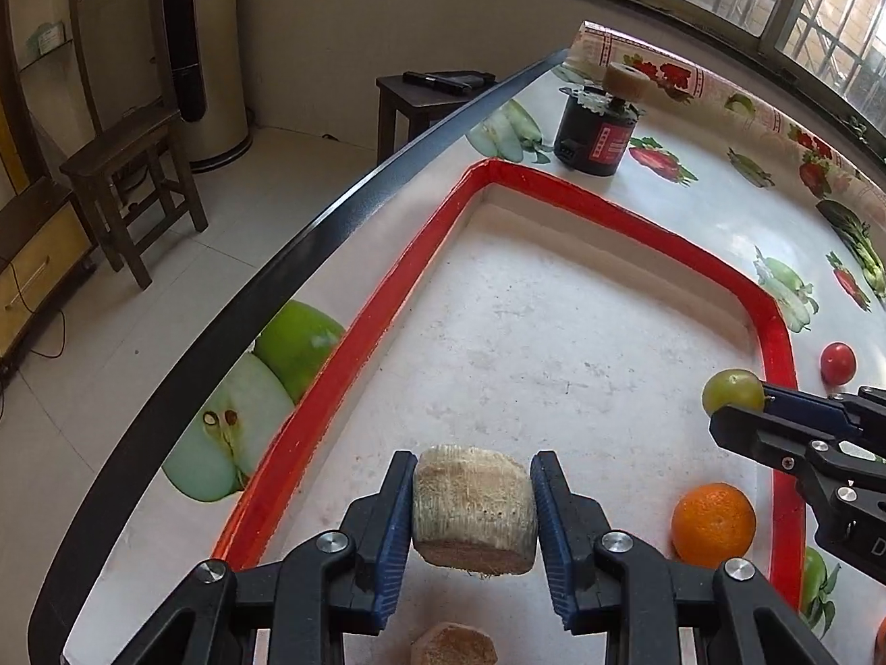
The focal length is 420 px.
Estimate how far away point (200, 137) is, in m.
1.285
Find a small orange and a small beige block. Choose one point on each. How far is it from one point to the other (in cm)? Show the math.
Small orange: at (713, 524), depth ≈ 12.7 cm
Small beige block: at (473, 502), depth ≈ 9.5 cm
Gap in the image plane ≈ 9.3 cm
Depth gap = 12.7 - 9.5 = 3.2 cm
Distance = √(gap in the image plane² + depth gap²) = √(9.3² + 3.2²) = 9.8 cm
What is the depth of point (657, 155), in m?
0.357
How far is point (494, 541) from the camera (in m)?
0.092
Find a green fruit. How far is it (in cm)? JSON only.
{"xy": [300, 335], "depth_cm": 15.3}
